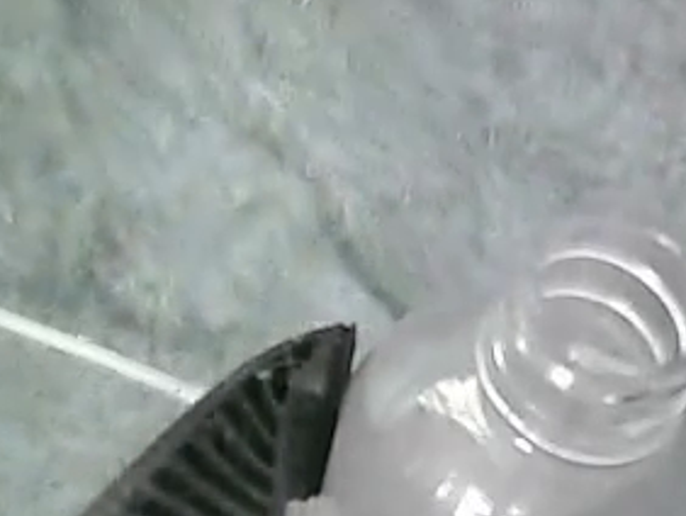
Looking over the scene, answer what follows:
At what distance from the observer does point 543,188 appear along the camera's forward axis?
0.229 m

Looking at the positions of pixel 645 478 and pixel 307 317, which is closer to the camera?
pixel 645 478

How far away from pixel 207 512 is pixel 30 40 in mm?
154

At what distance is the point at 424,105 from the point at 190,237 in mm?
54

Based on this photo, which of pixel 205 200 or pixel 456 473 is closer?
pixel 456 473

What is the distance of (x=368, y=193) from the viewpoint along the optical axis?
22.9 cm

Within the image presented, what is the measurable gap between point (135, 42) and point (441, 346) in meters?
0.123

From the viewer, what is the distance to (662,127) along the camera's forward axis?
0.229 metres

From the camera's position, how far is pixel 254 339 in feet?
0.752

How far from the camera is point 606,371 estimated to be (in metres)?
0.124

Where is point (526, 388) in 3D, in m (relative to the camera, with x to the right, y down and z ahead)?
(0.021, 0.015, 0.125)

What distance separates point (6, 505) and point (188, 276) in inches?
2.26

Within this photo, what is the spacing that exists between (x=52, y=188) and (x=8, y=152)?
0.040 feet

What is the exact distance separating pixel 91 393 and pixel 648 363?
13.7 cm

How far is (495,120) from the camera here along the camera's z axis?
0.229m

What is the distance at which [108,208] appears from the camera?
0.228 meters

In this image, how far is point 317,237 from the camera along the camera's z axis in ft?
0.750

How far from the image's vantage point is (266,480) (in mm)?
110

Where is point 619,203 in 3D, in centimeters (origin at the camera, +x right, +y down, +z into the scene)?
(5.9, -1.1, 22.9)

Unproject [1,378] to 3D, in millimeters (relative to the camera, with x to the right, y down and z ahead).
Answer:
(-67, 24, 235)

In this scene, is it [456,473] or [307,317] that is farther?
[307,317]
